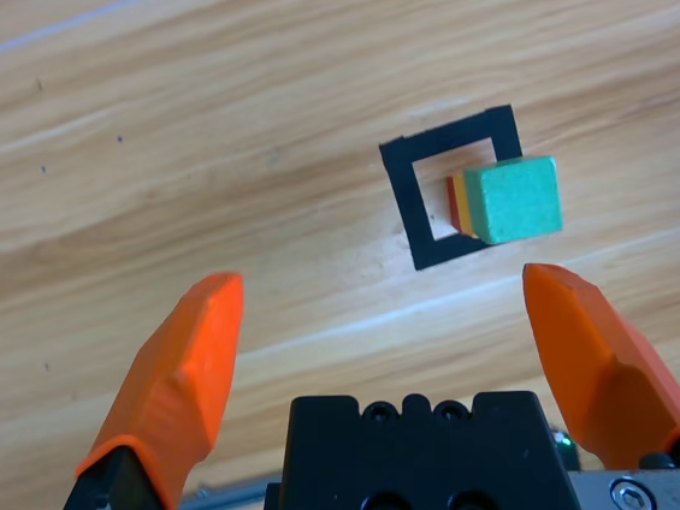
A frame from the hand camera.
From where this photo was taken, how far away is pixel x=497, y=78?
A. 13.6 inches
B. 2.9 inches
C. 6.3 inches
A
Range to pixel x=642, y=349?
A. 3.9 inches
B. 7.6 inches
A
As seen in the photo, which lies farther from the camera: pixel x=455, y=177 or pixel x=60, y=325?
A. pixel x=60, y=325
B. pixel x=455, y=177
A
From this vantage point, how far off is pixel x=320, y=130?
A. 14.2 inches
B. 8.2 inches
A
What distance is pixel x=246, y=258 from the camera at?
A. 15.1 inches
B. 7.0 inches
A
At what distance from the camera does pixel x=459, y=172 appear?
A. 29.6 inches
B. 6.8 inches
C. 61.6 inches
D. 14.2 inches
D
